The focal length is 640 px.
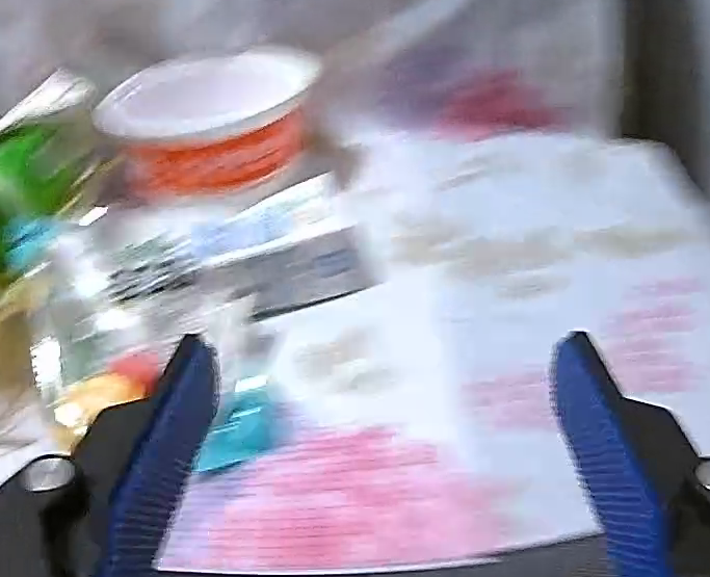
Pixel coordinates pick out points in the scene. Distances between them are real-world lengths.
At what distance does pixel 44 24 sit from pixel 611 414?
50.1 cm

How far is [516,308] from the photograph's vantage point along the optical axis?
0.978 ft

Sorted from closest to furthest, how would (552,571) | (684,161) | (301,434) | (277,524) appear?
(552,571)
(277,524)
(301,434)
(684,161)

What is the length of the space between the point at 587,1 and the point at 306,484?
37.7cm

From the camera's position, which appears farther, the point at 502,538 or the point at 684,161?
the point at 684,161

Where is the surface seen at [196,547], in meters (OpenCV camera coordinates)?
(-0.060, 0.100, 0.226)

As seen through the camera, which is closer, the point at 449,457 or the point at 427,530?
the point at 427,530

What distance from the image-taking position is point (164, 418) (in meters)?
0.093

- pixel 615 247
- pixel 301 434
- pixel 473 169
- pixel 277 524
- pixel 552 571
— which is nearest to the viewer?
pixel 552 571

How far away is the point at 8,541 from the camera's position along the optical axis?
0.064 meters

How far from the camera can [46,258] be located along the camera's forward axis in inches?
11.41

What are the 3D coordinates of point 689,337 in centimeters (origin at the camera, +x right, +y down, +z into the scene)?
(14.4, 2.6, 25.2)

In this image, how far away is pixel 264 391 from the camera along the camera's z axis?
282mm

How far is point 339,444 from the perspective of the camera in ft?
0.841

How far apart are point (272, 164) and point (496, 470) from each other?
0.253 m

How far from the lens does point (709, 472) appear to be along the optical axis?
2.89 inches

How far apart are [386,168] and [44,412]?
0.276 meters

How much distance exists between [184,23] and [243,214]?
193 millimetres

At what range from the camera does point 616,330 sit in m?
0.267

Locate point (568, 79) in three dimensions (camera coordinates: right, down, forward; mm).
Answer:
(162, -155, 447)

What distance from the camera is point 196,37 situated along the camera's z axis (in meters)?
0.451

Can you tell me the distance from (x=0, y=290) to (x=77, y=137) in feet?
0.434

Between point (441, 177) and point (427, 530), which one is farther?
point (441, 177)
